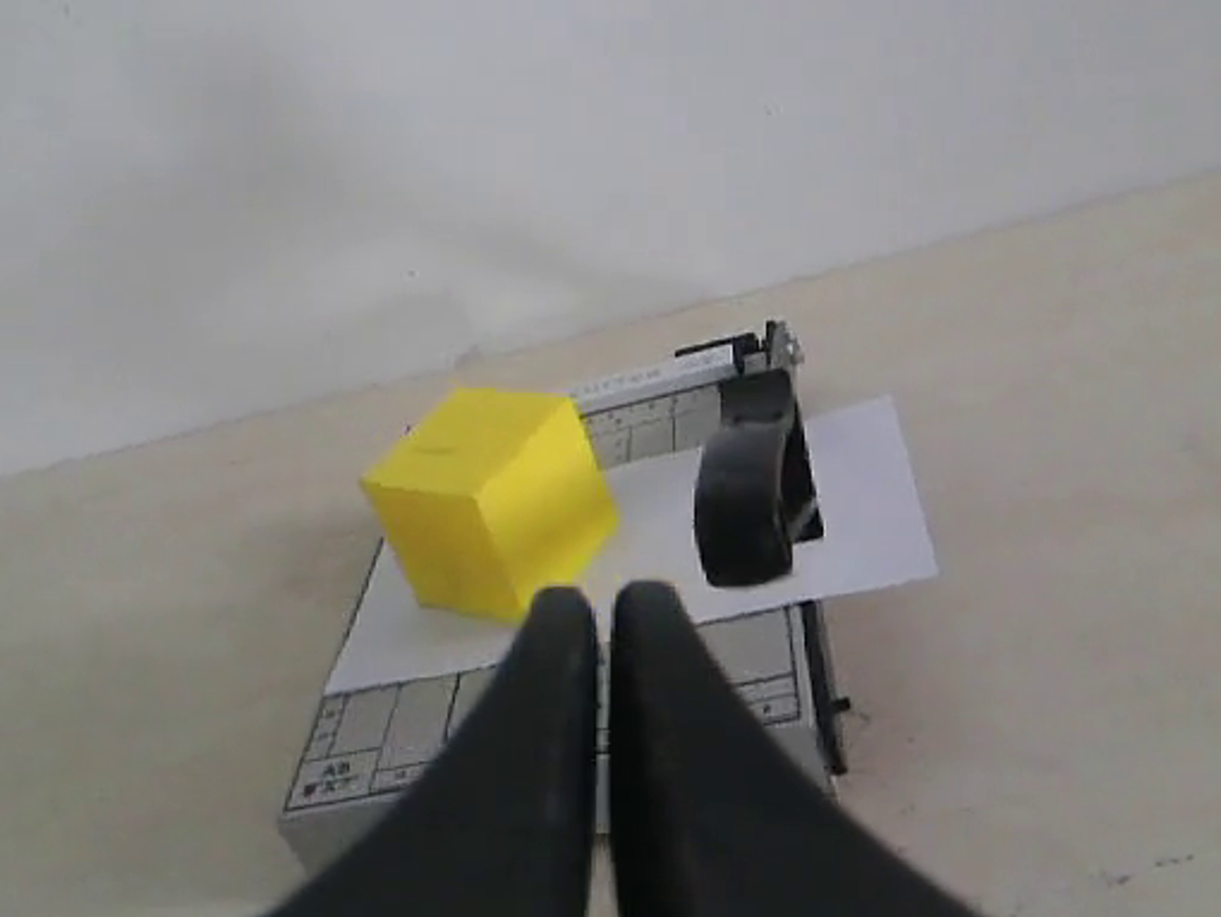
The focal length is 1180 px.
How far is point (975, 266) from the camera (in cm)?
61.9
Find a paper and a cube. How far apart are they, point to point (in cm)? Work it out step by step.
Paper: pixel (875, 547), depth ≈ 39.5 cm
Cube: pixel (491, 499), depth ≈ 40.0 cm
Difference in the image plane ≈ 13.0 cm
Depth difference = 40.0 - 39.5 = 0.5 cm
Total distance = sqrt(difference in the image plane^2 + depth difference^2) = sqrt(13.0^2 + 0.5^2) = 13.0 cm
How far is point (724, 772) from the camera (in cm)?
8.2
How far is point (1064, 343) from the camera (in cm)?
53.6
